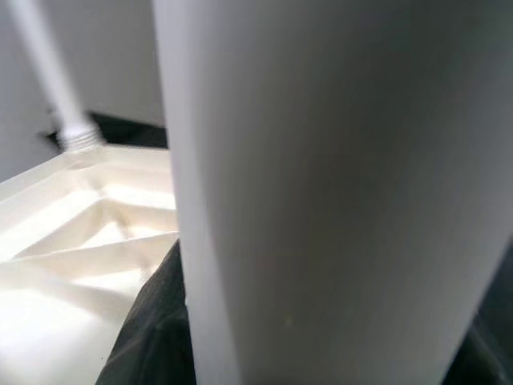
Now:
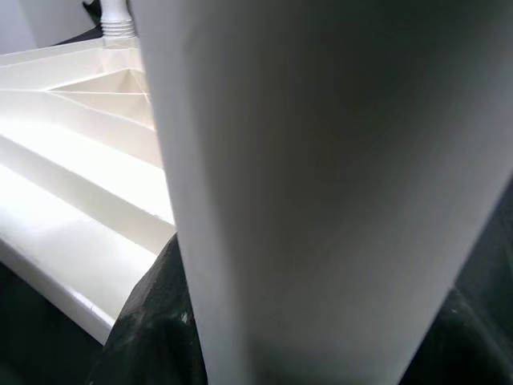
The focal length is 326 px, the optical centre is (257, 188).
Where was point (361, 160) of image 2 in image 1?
out of view
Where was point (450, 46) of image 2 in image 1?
out of view
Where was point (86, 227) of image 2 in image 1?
out of view
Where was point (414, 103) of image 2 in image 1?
out of view
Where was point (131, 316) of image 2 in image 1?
on the gripper
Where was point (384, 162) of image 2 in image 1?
out of view
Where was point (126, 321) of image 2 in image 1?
on the gripper
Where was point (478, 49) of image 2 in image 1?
out of view
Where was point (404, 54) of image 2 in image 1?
out of view
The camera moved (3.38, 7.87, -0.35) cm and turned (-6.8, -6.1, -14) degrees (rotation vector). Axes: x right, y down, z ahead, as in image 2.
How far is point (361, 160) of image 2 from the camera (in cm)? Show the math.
In image 1: out of view, so can't triangulate
Depth ≈ 4.8 cm
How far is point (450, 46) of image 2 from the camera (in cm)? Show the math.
In image 1: out of view, so can't triangulate
Depth ≈ 4.2 cm
